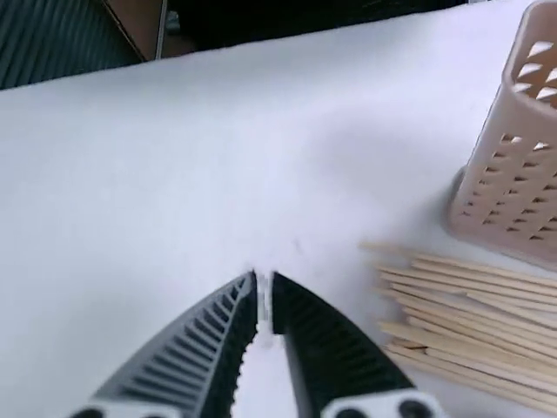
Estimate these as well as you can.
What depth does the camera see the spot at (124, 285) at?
Its depth is about 31.1 centimetres.
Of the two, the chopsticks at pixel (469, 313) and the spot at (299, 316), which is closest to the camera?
Going with the spot at (299, 316).
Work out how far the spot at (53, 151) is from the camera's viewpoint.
Somewhere near 36.5 centimetres.
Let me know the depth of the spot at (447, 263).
Roughly 28.5 centimetres.
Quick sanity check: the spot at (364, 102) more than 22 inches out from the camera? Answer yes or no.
No.
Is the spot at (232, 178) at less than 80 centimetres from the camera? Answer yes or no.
Yes.
